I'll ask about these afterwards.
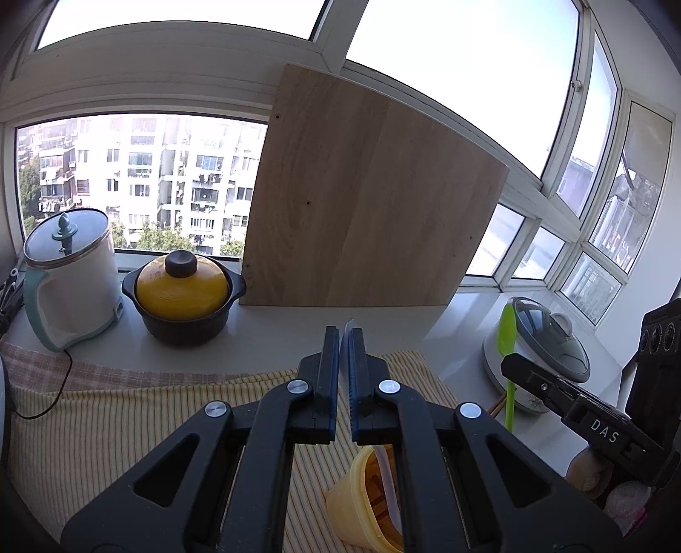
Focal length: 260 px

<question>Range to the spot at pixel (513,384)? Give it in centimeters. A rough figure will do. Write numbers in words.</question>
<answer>Fifteen centimetres</answer>
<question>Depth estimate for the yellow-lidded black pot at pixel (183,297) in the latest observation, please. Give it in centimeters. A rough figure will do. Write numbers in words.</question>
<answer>Thirty-one centimetres</answer>
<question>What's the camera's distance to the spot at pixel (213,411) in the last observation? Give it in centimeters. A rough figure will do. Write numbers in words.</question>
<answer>Six centimetres</answer>
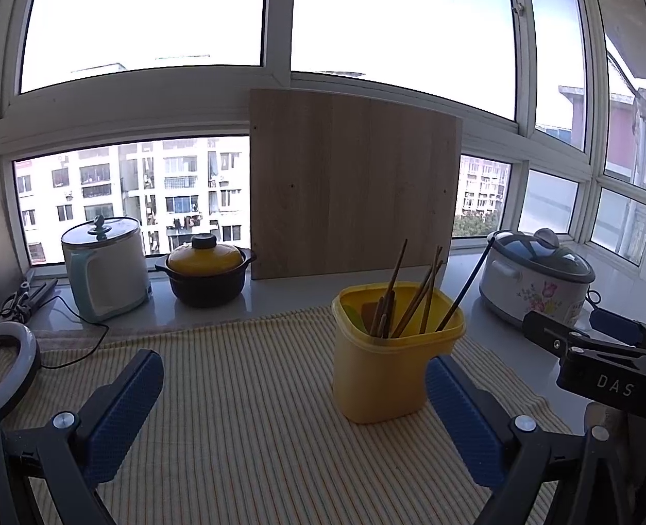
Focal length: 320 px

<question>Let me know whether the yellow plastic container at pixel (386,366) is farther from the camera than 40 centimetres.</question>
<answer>No</answer>
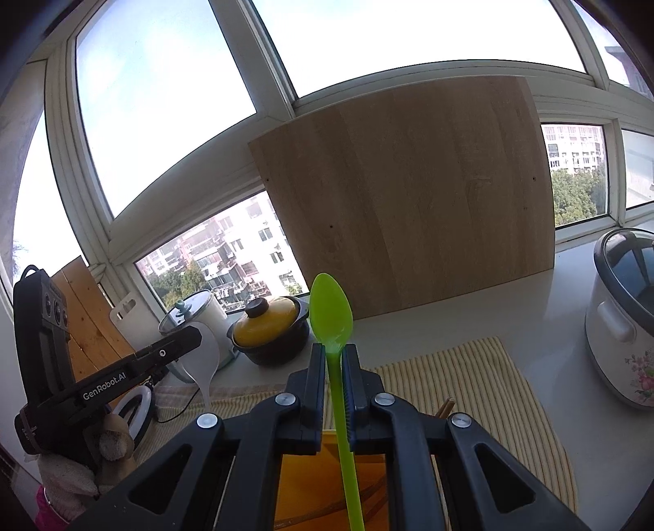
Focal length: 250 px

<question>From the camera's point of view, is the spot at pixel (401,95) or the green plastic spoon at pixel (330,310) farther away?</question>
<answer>The spot at pixel (401,95)</answer>
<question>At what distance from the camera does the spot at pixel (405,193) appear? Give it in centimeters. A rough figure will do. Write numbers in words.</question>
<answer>Forty centimetres</answer>
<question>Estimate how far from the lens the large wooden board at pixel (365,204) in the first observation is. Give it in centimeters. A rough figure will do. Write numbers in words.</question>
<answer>Forty-four centimetres</answer>
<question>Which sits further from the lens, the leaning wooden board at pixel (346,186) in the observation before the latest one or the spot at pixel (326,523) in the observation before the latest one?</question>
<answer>The leaning wooden board at pixel (346,186) in the observation before the latest one</answer>
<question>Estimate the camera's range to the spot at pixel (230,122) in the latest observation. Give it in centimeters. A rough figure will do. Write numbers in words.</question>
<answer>Forty-two centimetres</answer>
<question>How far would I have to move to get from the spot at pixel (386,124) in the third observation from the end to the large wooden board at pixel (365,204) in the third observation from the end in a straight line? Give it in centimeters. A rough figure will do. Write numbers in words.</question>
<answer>Fourteen centimetres</answer>
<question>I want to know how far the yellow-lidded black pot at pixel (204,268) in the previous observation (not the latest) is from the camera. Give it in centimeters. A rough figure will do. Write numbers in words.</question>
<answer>Fifty-four centimetres</answer>
